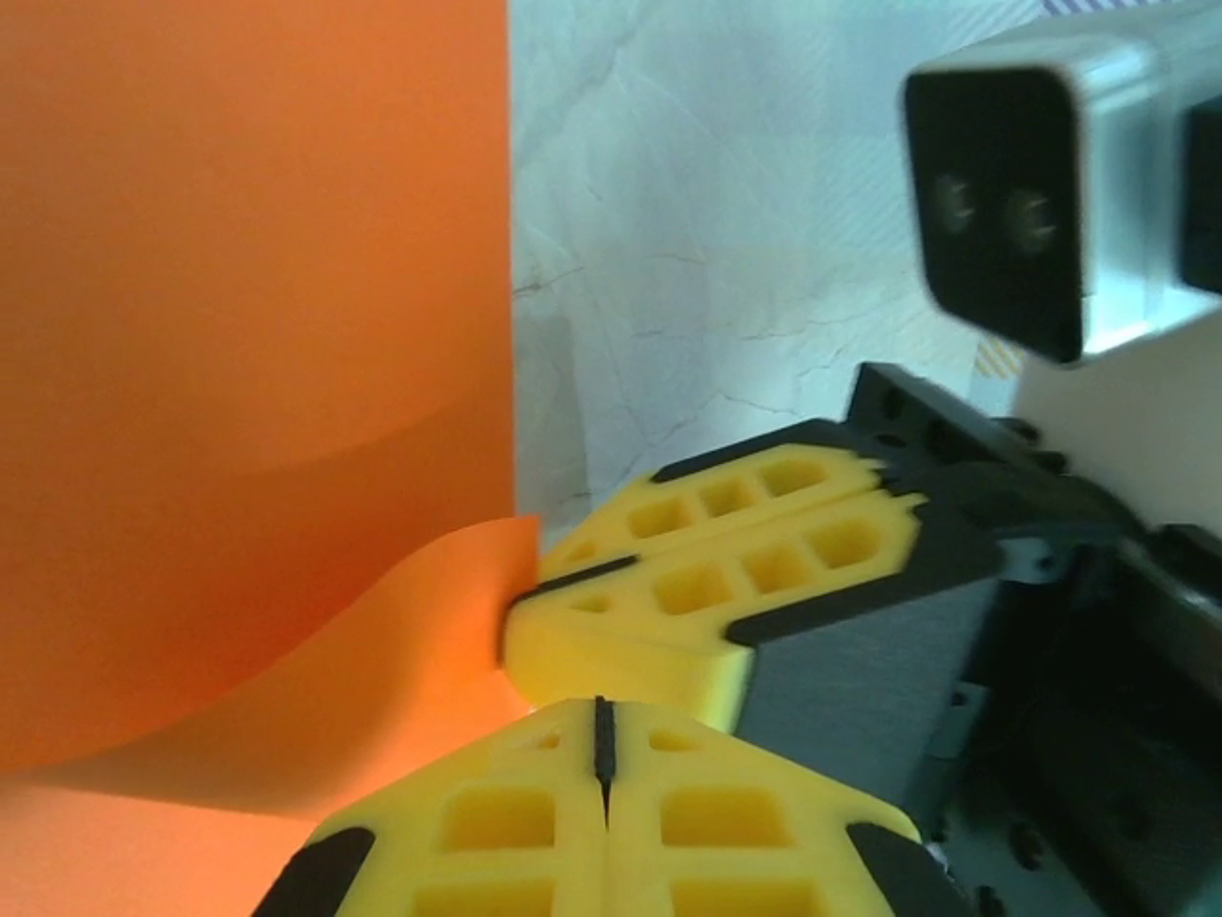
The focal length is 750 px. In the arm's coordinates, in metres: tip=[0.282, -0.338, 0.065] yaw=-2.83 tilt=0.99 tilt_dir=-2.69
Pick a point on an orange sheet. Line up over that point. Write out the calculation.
Orange sheet: at (256, 371)
Spot straight below the gripper: (396, 650)
Offset right in the image ≈ -0.011 m
Offset up in the image ≈ 0.044 m
Image right, in the arm's axes = (cos(yaw), sin(yaw)) = (cos(-2.83), sin(-2.83)) = (-0.952, -0.307)
Image up, in the arm's axes = (-sin(yaw), cos(yaw)) = (0.307, -0.952)
Move = offset right × image right + offset up × image up = -0.011 × (-0.952, -0.307) + 0.044 × (0.307, -0.952) = (0.024, -0.039) m
Goal = tip + move = (0.282, -0.338) + (0.024, -0.039) = (0.306, -0.377) m
Length of the move = √(0.024² + (-0.039)²) = 0.046 m
Lined up to begin with (within 0.02 m)? 0.046 ≥ 0.02, so no
